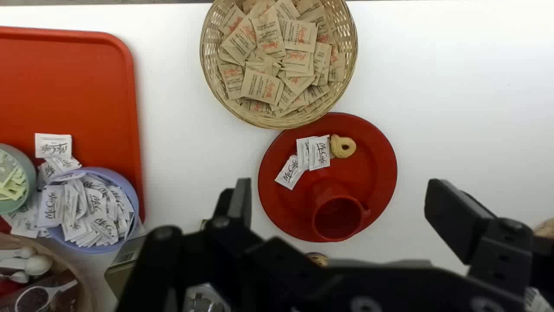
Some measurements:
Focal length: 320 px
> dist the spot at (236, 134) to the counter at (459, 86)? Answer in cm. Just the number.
41.1
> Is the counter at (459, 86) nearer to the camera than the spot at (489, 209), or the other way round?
counter at (459, 86)
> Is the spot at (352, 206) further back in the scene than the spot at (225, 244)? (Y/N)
Y
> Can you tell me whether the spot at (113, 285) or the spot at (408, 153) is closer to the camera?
spot at (113, 285)
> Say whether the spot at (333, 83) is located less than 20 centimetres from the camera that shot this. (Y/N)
N
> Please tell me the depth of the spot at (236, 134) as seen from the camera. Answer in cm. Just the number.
57.6
